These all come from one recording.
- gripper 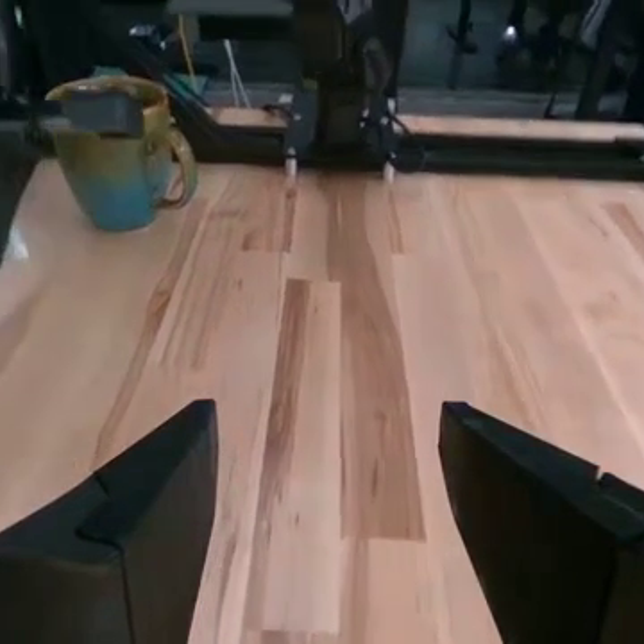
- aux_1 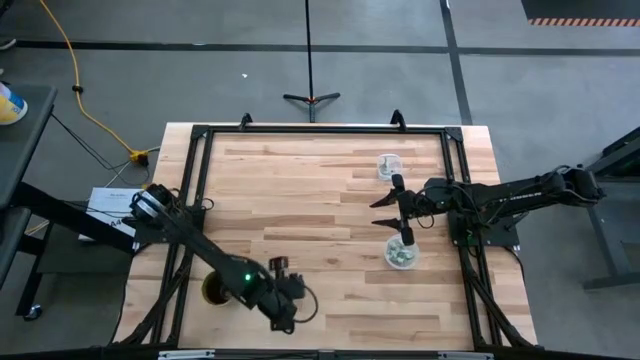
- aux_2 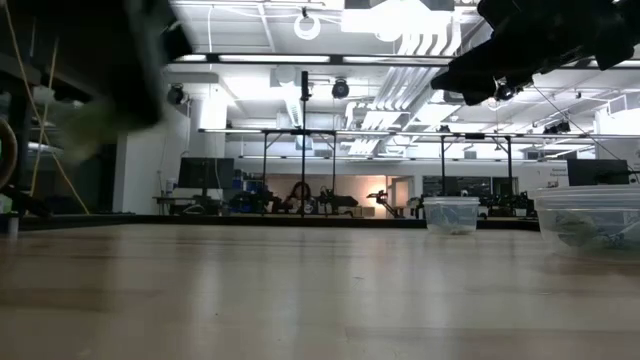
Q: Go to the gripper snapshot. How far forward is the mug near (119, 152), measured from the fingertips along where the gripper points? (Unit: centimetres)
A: 37.9
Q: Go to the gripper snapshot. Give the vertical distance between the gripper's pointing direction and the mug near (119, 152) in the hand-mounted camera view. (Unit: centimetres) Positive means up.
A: +2.2
